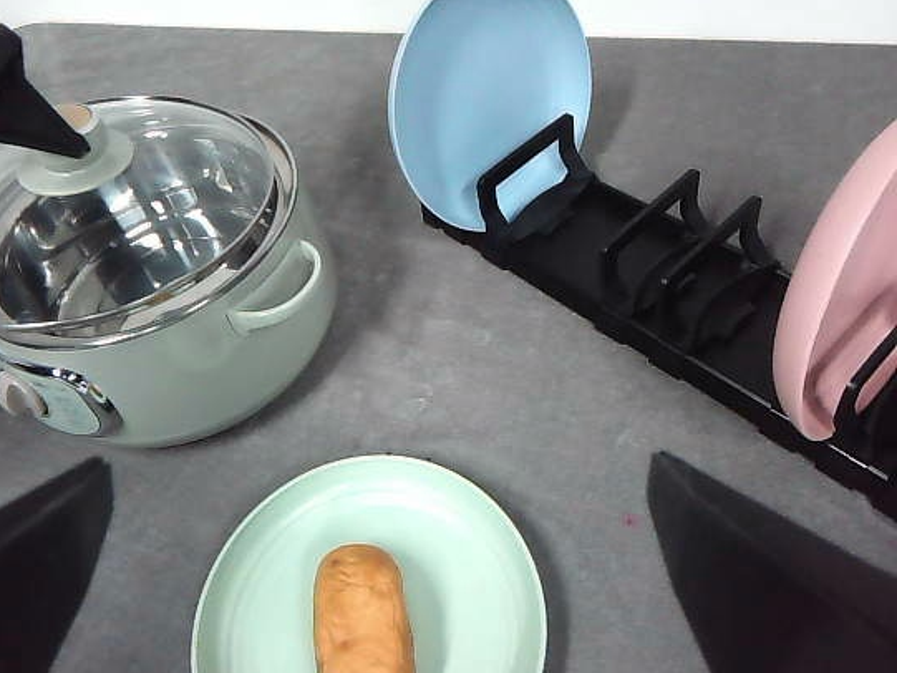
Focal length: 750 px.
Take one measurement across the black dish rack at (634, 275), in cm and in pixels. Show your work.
True size ≈ 12.8 cm
Opposite edges: (658, 366), (760, 205)
Size in pixels = sqrt((760 - 658)^2 + (366 - 205)^2) = 191 px
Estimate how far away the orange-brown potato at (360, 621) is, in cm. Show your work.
True size ≈ 5.0 cm
Opposite edges: (314, 621), (408, 621)
Size in pixels = 408 - 314 = 94 px
Depth = focal length * true size / size in pixels = 750 * 5.0 / 94 = 39.9 cm
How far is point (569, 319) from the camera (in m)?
0.564
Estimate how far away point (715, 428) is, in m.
0.487
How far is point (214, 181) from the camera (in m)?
0.593
